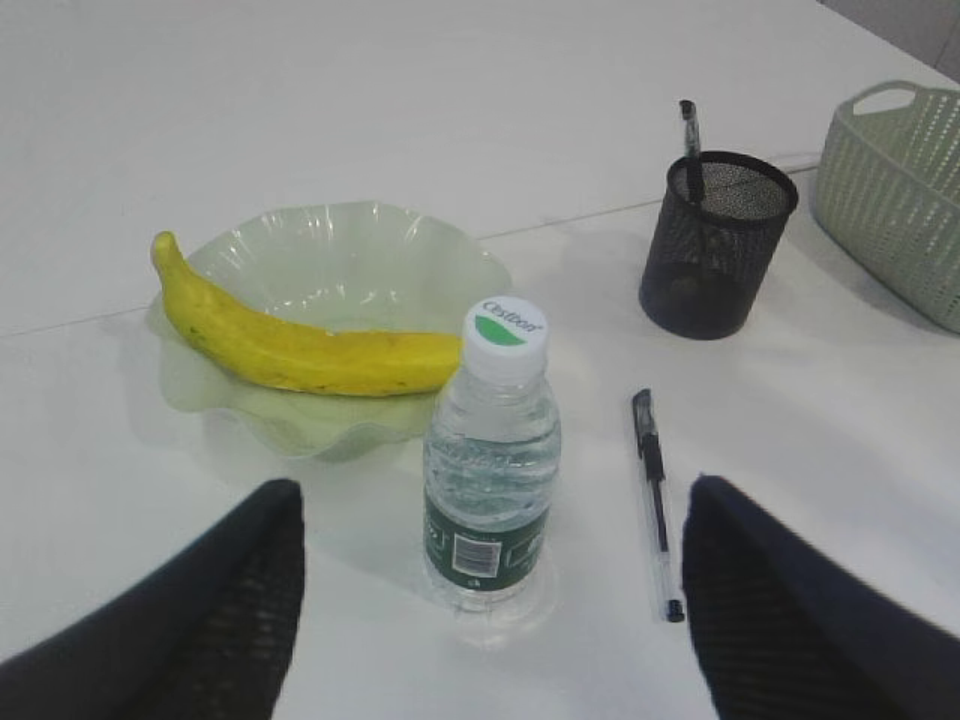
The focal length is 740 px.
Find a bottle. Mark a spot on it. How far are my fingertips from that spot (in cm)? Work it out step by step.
Where the fingertips would meet: at (496, 530), depth ≈ 12.0 cm
Bottle: at (491, 443), depth ≈ 29.2 cm
Forward = object depth − fingertip depth = 29.2 − 12.0 = 17.2 cm
Right of the fingertips ≈ 0.1 cm
Down from the fingertips ≈ 1.1 cm
Total distance = √(forward² + right² + down²) = √(17.2² + 0.1² + 1.1²) = 17.2 cm
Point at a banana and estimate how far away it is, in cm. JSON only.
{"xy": [272, 351], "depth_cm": 44.7}
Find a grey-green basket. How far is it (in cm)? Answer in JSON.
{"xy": [888, 179], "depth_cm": 54.4}
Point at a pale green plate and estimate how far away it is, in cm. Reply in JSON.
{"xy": [351, 266], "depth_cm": 53.0}
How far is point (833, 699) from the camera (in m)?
0.073
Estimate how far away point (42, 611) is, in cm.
36.3
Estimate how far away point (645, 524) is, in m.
0.417
